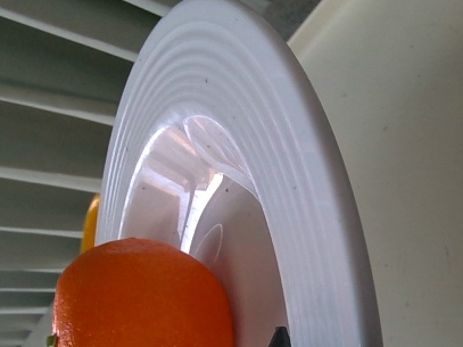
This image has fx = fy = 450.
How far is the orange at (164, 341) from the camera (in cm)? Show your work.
Actual size ≈ 5.7 cm
Edges: (52, 341), (233, 341)
Size in the image = 233 − 52 = 181 px
Depth = focal length × actual size / size in the image = 450 × 5.7 / 181 = 14.2 cm
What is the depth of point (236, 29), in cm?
9.6
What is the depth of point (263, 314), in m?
0.146
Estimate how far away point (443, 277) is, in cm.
17.5
